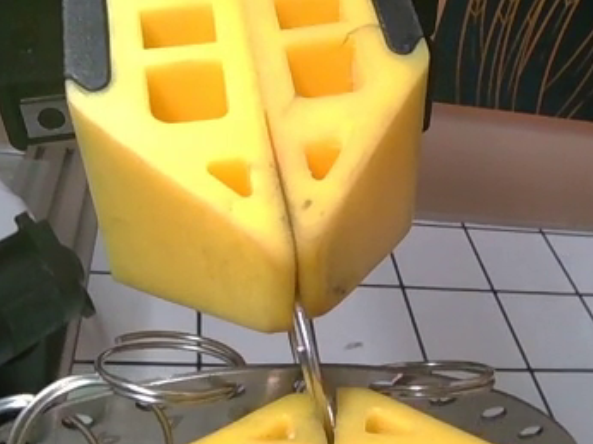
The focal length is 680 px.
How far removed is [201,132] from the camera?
8.7cm

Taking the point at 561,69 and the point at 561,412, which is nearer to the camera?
the point at 561,412

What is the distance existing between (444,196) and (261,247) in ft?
2.557

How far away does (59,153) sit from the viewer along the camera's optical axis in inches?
28.97

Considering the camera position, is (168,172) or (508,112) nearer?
(168,172)

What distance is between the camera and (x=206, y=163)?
0.277 feet

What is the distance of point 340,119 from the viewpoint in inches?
3.50

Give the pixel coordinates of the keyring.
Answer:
(456, 369)

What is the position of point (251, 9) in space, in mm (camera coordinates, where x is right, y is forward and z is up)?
(-7, 98, 31)

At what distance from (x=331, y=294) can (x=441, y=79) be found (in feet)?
2.271

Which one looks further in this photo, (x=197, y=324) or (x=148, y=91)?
(x=197, y=324)

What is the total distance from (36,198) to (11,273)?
276mm

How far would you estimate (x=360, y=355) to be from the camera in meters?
0.601

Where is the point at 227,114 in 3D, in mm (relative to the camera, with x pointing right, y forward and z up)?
(-10, 95, 15)

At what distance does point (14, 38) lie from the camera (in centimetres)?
13.7

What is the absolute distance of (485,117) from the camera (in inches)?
30.66

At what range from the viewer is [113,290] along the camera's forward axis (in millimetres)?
608

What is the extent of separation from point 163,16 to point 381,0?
3.2 cm
